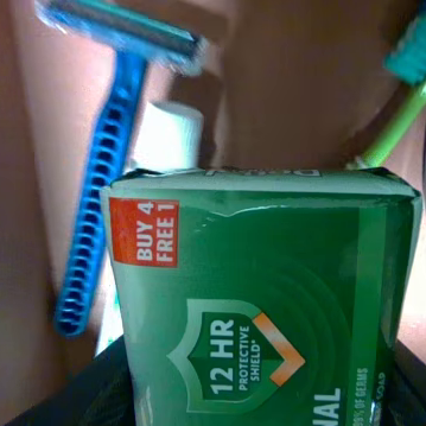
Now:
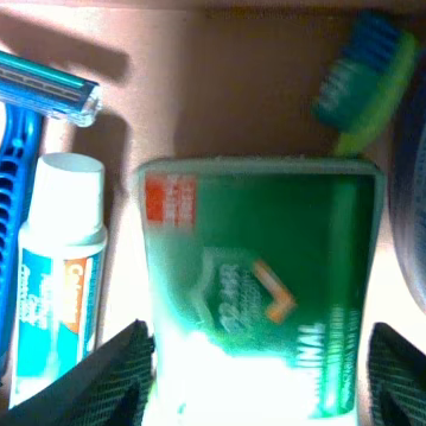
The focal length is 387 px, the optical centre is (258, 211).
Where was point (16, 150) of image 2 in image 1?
[122, 100]
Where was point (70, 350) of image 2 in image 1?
hidden
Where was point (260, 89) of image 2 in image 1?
[344, 50]
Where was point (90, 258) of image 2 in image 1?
hidden
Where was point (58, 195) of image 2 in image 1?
[165, 138]
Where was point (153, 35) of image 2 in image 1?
out of view
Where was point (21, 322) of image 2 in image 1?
hidden
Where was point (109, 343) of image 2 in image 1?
on the gripper
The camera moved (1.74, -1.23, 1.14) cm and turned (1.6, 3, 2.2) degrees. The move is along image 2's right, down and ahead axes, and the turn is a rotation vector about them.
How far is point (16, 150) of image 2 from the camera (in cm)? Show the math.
Match in image 1: (122, 100)
Lens distortion: small
With the camera's turn undone = (122, 100) rotated by (-1.6, -3, -2.2) degrees = (96, 115)
Disparity in x = 96 − 16 = 80 px
Pixels from centre = 96 − 258 = -162 px
Depth = (focal length × move right − pixels from centre × move ahead) / disparity = (387 × 1.74 − (-162) × 1.14) / 80 = (673.38 − (-184.68)) / 80 = 858.06 / 80 = 10.7 cm
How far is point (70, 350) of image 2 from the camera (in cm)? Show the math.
Match in image 1: hidden, so can't triangulate
Depth by eye ≈ 10.8 cm
